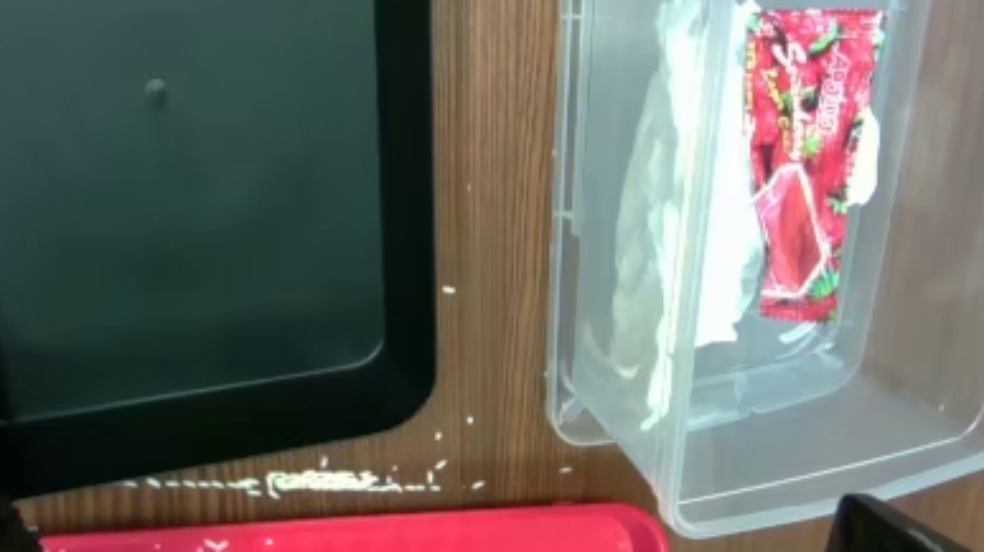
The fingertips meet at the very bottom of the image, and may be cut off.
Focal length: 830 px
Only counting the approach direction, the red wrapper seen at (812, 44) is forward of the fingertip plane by 26.7 centimeters.
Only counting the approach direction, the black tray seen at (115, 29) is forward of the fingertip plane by 22.0 centimeters.
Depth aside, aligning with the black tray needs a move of 11.0 centimeters left and 1.4 centimeters up.
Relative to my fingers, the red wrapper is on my right.
